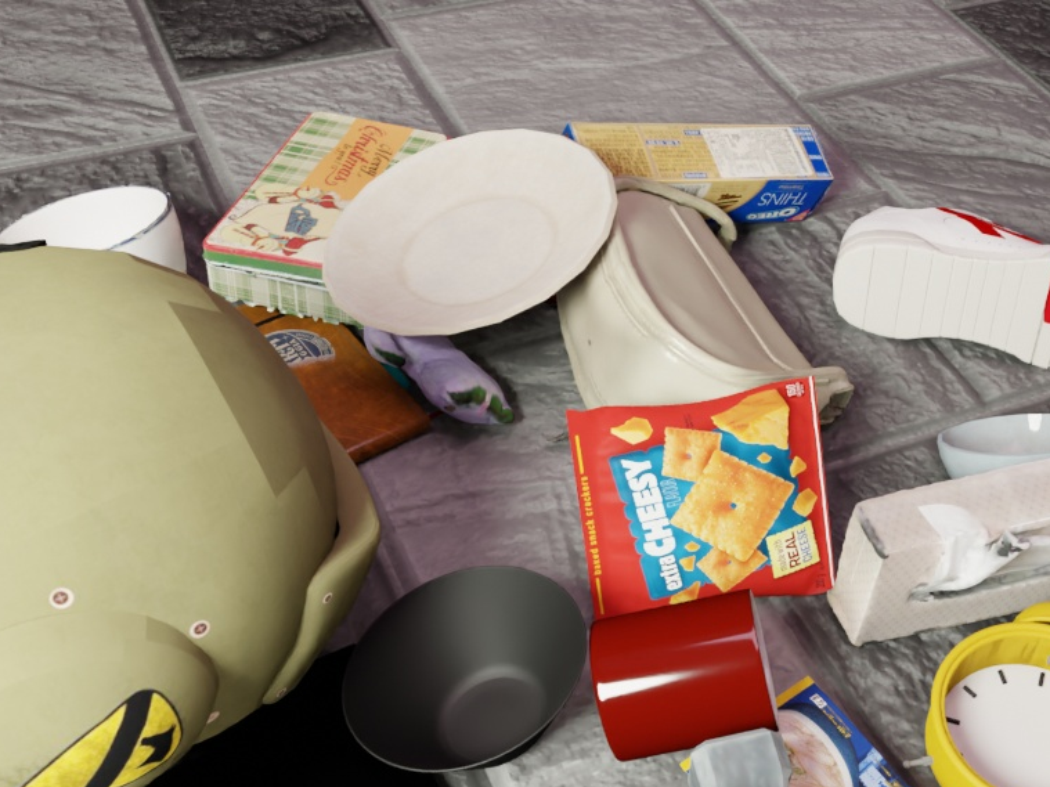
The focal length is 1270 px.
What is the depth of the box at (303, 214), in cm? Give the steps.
Edges: (359, 118), (270, 309)
True size ≈ 14.9 cm
Size in the image = √((359 − 270)² + (309 − 118)²) = 211 px
Depth = focal length × true size ÷ size in the image = 1270 × 14.9 ÷ 211 = 89.7 cm
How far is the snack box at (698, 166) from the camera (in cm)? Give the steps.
Edges: (563, 134), (817, 137)
True size ≈ 18.7 cm
Size in the image = √((817 − 563)² + (137 − 134)²) = 254 px
Depth = focal length × true size ÷ size in the image = 1270 × 18.7 ÷ 254 = 93.5 cm
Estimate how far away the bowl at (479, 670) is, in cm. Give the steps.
Edges: (345, 668), (583, 668)
True size ≈ 12.0 cm
Size in the image = 583 − 345 = 238 px
Depth = focal length × true size ÷ size in the image = 1270 × 12.0 ÷ 238 = 64.0 cm
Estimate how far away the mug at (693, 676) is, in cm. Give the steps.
Edges: (594, 694), (765, 660)
True size ≈ 9.0 cm
Size in the image = √((765 − 594)² + (694 − 660)²) = 174 px
Depth = focal length × true size ÷ size in the image = 1270 × 9.0 ÷ 174 = 65.7 cm
